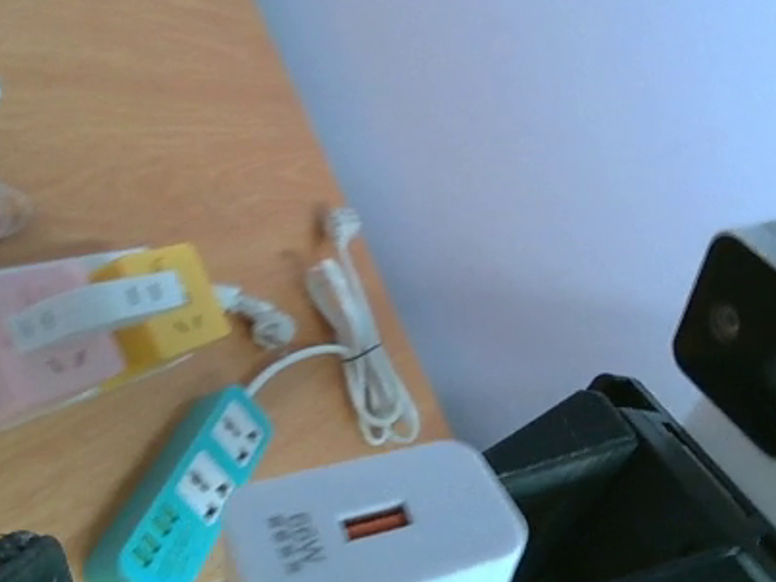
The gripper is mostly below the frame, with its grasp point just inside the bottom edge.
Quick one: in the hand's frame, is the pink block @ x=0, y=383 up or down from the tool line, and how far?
Down 9.4 centimetres.
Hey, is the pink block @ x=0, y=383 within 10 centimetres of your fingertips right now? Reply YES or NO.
NO.
